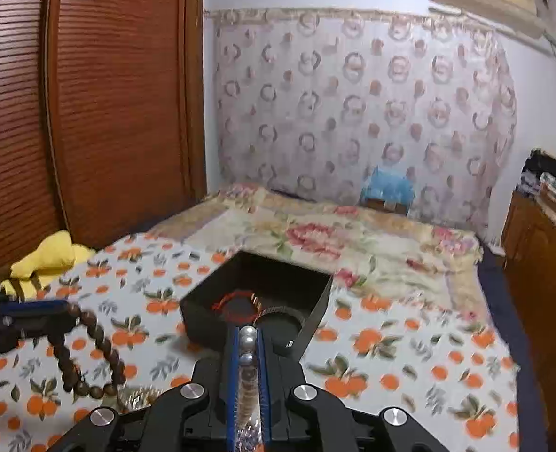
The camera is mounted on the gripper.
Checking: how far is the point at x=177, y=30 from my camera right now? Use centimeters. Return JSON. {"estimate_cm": 111.8}
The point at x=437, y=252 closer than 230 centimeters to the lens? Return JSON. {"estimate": true}
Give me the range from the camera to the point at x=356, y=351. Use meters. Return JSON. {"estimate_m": 0.296}
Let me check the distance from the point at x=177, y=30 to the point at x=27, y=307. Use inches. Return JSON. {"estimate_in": 56.9}
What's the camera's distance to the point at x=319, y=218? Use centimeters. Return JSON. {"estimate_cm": 138.3}
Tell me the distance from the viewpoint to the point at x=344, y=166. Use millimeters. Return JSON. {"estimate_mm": 2110}
